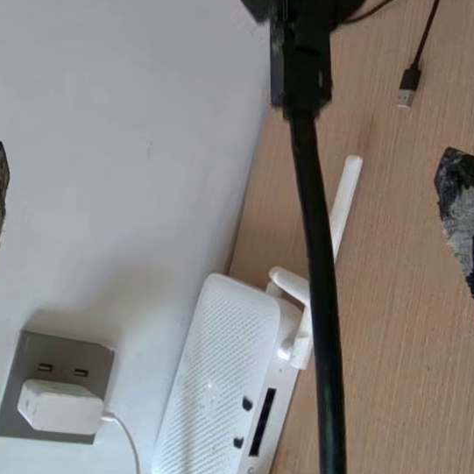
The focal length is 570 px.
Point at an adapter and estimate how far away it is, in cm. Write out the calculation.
Pixel: (59, 406)
Endpoints: (17, 402), (102, 414)
Apparent size = √((102 − 17)² + (414 − 402)²) = 86 px
Actual size ≈ 7.1 cm
Distance from the camera = focal length × actual size ÷ apparent size = 570 × 7.1 ÷ 86 = 47.1 cm
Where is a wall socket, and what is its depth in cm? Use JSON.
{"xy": [51, 364], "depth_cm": 49.5}
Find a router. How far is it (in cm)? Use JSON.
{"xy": [226, 383], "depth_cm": 48.3}
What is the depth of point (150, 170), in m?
0.56
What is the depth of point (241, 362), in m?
0.47
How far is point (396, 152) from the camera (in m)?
0.44
